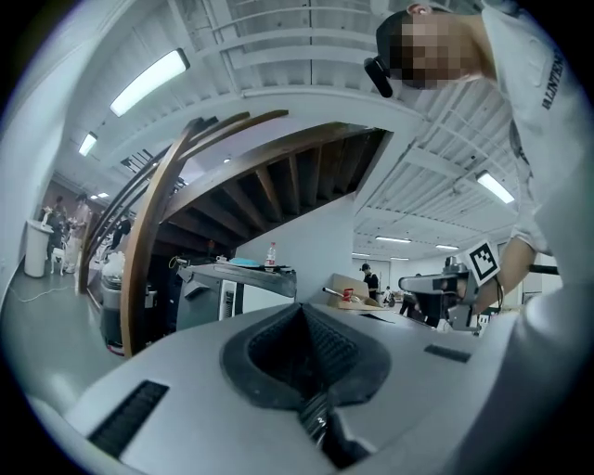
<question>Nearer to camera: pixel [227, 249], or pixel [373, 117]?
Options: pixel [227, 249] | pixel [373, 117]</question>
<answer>pixel [373, 117]</answer>
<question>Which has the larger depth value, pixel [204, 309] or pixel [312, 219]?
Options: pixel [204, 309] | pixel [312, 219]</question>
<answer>pixel [312, 219]</answer>
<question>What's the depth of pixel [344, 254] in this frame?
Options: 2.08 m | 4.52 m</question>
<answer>2.08 m</answer>
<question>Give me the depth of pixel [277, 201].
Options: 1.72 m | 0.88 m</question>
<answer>1.72 m</answer>
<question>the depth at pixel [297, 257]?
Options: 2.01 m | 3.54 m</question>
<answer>2.01 m</answer>
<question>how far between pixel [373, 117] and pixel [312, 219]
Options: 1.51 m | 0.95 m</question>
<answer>1.51 m</answer>
